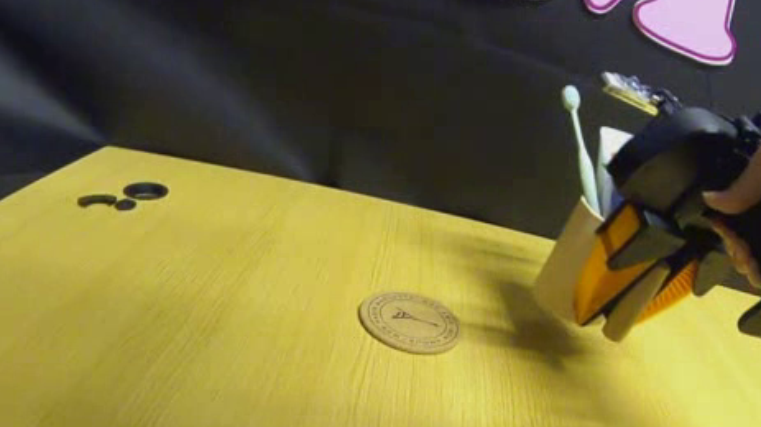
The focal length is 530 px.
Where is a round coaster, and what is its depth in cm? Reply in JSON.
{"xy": [411, 322], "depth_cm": 45.0}
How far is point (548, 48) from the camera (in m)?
0.508
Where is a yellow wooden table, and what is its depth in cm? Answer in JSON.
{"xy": [198, 419], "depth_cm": 31.0}
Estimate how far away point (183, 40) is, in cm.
56.3
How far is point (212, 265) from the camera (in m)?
0.482
